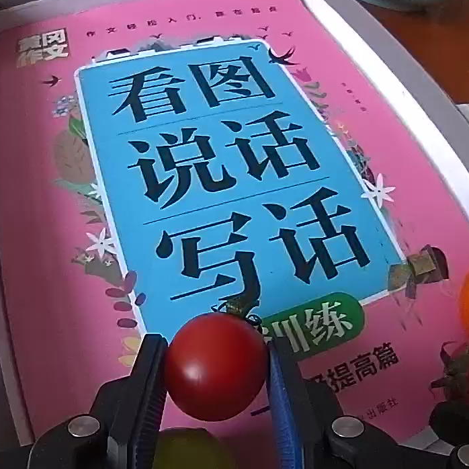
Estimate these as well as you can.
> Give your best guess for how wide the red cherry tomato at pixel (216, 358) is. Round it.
3 cm.
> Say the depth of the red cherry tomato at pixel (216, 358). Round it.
10 cm.
